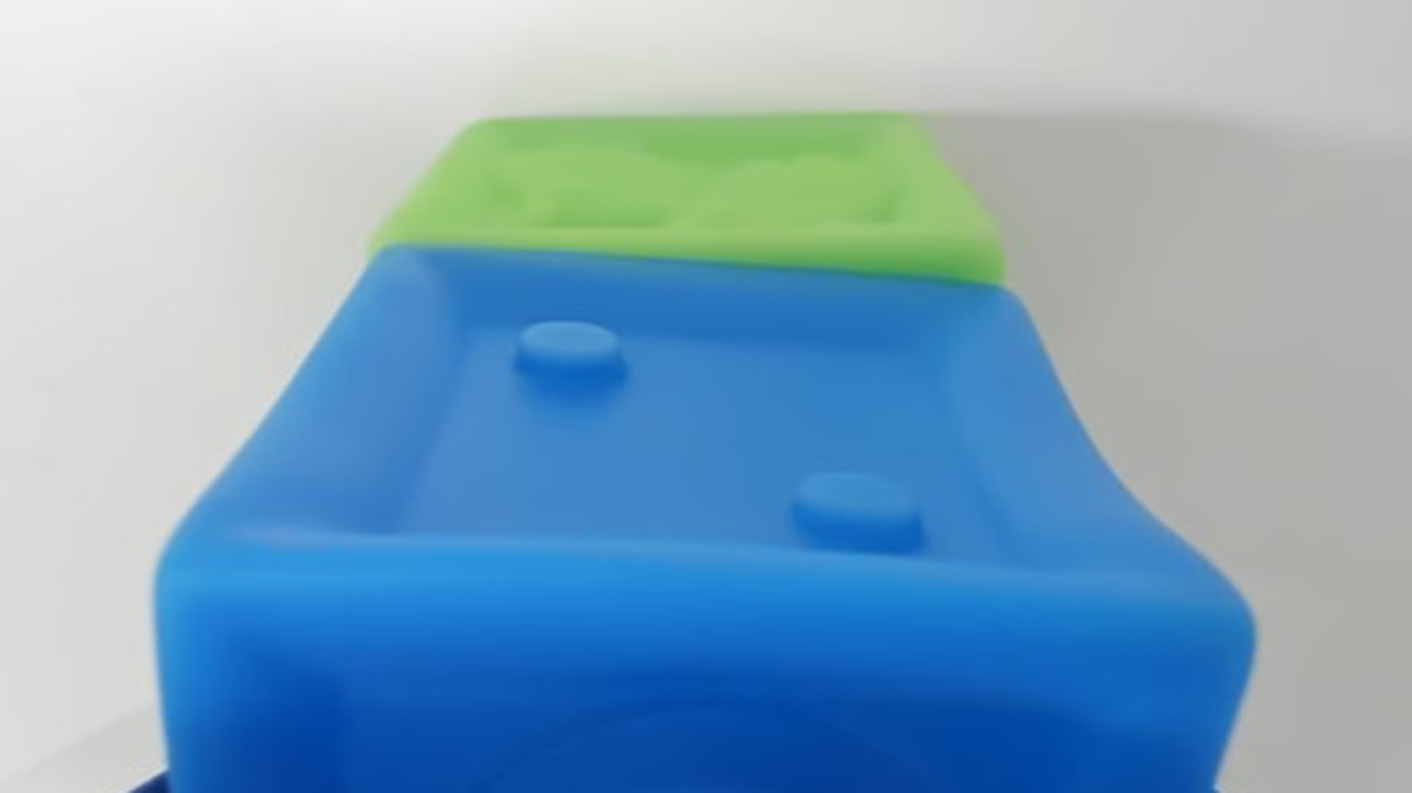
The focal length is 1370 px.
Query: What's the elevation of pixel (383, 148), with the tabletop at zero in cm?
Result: 0.0
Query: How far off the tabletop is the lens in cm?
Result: 16.0
